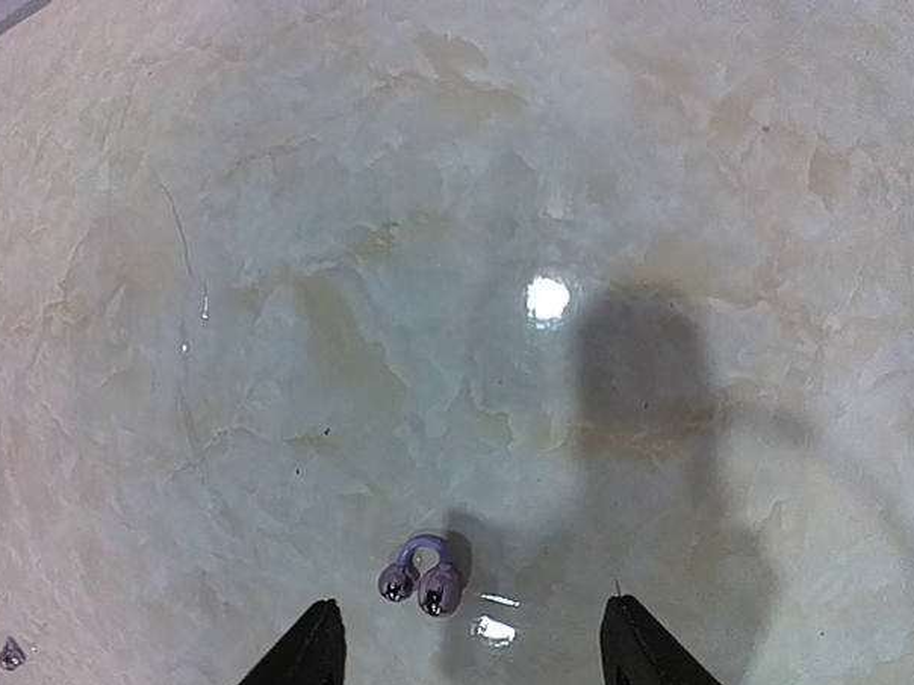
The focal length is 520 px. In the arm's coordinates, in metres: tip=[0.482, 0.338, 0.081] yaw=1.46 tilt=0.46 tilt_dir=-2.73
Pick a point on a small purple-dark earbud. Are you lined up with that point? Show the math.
Small purple-dark earbud: pixel (439, 590)
Spot straight below the gripper: (523, 516)
Offset right in the picture ≈ -0.025 m
Offset up in the picture ≈ -0.023 m
Picture right, in the arm's axes = (cos(yaw), sin(yaw)) = (cos(1.46), sin(1.46)) = (0.111, 0.994)
Picture up, in the arm's axes = (-sin(yaw), cos(yaw)) = (-0.994, 0.111)
Move = offset right × picture right + offset up × picture up = -0.025 × (0.111, 0.994) + (-0.023) × (-0.994, 0.111) = (0.020, -0.027) m
New position = tip + move = (0.482, 0.338) + (0.020, -0.027) = (0.502, 0.311) m
Length of the move = √(0.020² + (-0.027)²) = 0.034 m
Lined up (within 0.02 m)? 0.034 ≥ 0.02, so no
